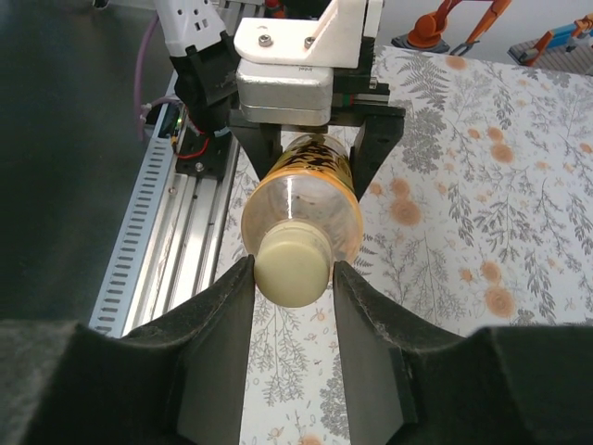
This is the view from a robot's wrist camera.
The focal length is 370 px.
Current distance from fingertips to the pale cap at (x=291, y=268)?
0.9 cm
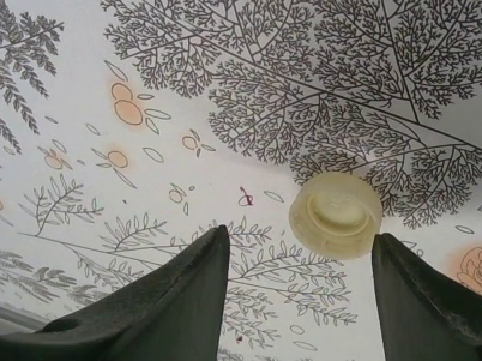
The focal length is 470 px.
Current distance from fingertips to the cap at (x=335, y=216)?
1.8 cm
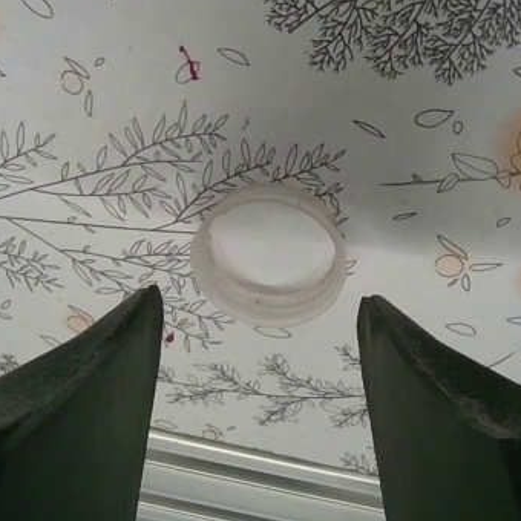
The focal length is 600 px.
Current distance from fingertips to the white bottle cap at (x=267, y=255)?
2.5 cm
